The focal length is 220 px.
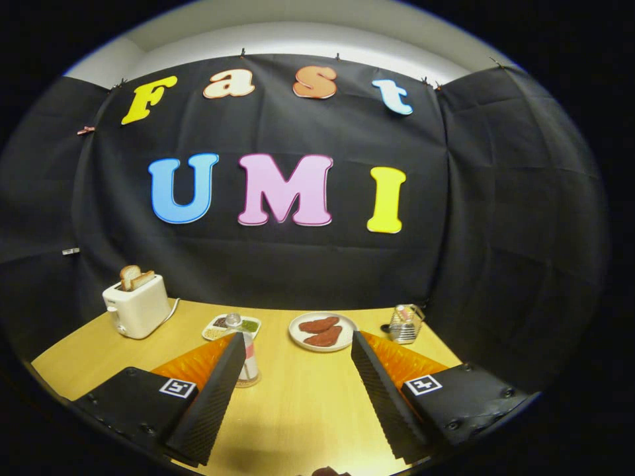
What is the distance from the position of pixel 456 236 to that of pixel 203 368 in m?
1.058

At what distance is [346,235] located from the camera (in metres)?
0.842

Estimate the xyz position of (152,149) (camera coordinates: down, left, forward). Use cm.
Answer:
(-46.3, 71.2, 67.0)

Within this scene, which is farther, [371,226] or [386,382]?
[371,226]

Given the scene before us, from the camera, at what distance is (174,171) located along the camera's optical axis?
2.312 ft

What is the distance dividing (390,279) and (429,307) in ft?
1.102

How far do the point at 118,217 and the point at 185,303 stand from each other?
0.571 meters

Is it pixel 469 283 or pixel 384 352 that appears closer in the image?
pixel 384 352

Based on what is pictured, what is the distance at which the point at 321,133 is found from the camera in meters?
0.786

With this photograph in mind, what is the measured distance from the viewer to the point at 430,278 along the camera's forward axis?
940mm

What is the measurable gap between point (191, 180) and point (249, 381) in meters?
0.801

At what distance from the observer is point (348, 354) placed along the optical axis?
479 mm

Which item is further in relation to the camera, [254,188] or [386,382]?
[254,188]

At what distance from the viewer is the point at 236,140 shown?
736 mm

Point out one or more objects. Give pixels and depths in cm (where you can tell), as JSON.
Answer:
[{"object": "toaster", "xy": [136, 307], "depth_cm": 40.3}, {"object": "table", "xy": [301, 396], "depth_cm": 31.9}, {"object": "small tray", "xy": [216, 332], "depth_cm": 51.0}, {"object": "plate", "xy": [299, 338], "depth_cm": 53.3}, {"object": "bottle", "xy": [249, 357]}]

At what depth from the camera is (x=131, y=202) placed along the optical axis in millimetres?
680

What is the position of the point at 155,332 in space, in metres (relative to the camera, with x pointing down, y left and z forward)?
(0.329, 0.493, 0.463)

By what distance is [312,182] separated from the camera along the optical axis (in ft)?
2.623
